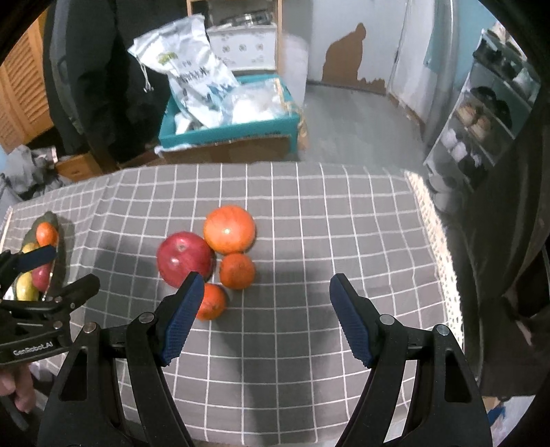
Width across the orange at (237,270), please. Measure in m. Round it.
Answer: 0.04
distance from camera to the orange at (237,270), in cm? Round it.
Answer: 24
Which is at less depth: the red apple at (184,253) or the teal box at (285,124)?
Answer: red apple
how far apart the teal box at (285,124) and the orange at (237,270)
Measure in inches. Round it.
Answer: 15
